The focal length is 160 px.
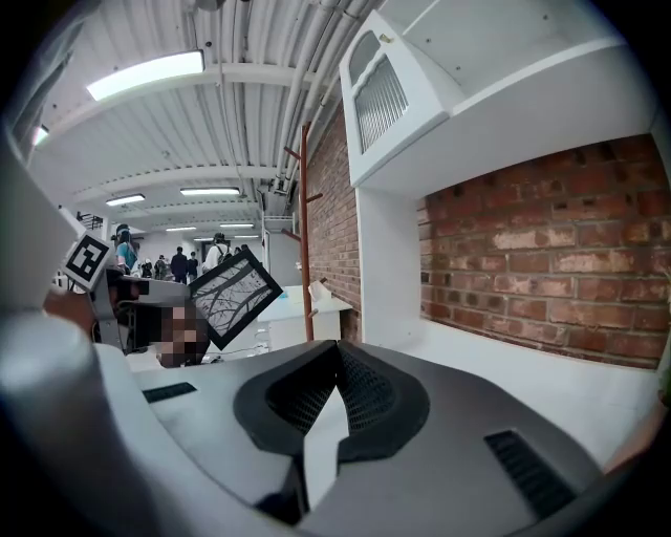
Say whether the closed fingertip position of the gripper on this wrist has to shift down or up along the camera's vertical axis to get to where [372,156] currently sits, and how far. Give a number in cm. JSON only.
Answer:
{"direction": "up", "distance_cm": 29.2}

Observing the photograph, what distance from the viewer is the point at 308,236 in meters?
2.223

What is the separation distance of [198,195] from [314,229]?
3.794 m

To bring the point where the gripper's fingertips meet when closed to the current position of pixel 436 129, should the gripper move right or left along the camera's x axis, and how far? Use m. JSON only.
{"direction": "right", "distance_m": 0.169}

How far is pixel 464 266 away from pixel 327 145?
1646 mm

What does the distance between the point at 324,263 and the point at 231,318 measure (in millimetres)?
1419

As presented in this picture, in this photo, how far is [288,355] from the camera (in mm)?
83

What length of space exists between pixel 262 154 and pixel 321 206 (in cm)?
177.5

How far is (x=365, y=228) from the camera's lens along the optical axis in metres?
0.424

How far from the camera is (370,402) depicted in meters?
0.067

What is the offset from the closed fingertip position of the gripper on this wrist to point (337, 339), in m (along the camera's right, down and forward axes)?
(0.004, 0.472, 0.906)

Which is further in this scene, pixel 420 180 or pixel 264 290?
pixel 420 180

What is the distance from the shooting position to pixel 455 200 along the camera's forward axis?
0.428 meters

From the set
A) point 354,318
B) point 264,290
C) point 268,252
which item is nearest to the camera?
point 264,290

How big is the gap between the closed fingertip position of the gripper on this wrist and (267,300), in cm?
22.0

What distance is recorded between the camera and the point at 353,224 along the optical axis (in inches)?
41.43

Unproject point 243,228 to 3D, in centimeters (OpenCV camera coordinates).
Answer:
(-293.6, -106.0, 450.0)

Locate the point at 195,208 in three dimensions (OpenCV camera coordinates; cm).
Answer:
(-402.9, -152.6, 349.0)

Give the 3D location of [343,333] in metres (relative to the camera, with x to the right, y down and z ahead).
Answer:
(0.049, 0.597, 1.265)

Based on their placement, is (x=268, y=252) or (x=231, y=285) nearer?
(x=231, y=285)

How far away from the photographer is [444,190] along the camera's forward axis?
0.460m

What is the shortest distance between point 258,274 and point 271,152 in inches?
113.13

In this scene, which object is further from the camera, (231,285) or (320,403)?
(231,285)

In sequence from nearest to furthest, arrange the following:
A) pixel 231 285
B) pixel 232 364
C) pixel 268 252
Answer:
1. pixel 232 364
2. pixel 231 285
3. pixel 268 252

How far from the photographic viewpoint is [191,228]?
395.9 cm

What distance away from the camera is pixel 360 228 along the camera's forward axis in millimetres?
420

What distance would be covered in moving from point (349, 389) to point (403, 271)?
1.453 ft
